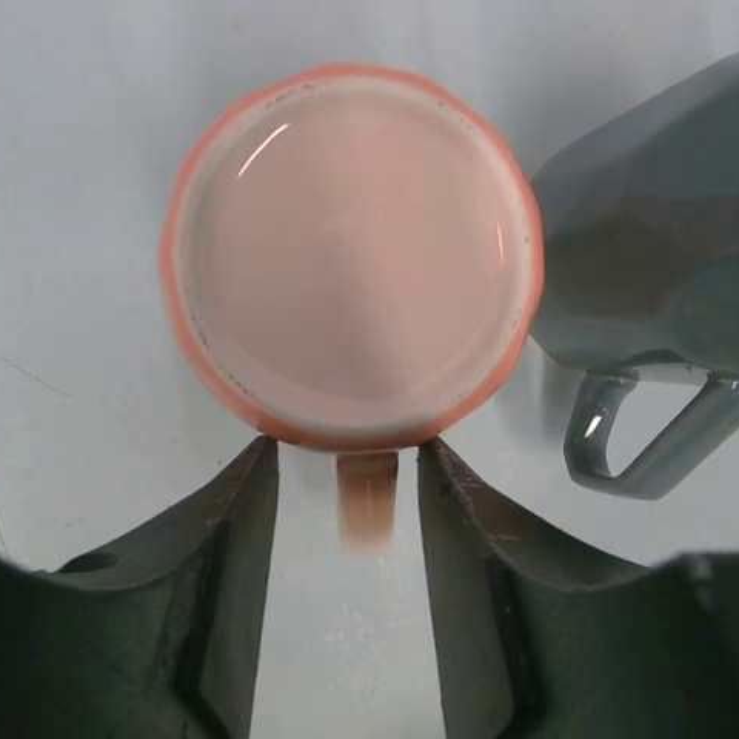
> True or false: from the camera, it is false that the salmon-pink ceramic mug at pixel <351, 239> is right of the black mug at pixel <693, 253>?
true
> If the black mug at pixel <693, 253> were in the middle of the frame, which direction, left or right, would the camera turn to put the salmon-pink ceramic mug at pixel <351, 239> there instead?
left
